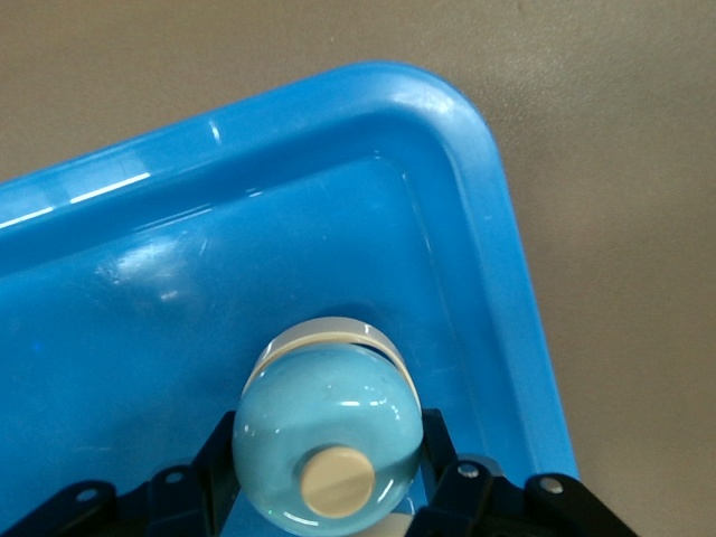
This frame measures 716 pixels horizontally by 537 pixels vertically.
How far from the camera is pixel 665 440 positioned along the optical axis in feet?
0.58

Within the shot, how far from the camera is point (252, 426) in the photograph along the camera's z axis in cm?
12.0

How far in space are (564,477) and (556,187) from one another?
0.322 ft

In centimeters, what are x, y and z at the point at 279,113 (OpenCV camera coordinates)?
(-2.3, -4.4, 12.0)

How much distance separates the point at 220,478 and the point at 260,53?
0.14m

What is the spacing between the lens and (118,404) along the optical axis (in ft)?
0.55

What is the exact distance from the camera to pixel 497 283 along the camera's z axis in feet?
0.43

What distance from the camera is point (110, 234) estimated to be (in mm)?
150

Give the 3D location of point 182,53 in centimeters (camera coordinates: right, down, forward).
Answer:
(-6.1, -7.5, 14.8)

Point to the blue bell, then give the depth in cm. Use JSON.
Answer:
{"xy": [327, 431], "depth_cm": 11.5}

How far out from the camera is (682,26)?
5.77 inches

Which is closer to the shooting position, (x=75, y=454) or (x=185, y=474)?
(x=185, y=474)

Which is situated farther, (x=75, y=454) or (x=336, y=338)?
(x=75, y=454)

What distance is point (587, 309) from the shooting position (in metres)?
0.17

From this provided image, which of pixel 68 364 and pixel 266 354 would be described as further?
pixel 68 364

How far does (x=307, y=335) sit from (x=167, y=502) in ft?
0.19

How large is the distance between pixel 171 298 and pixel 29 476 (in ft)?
0.31

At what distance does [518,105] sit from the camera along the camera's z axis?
0.496 ft
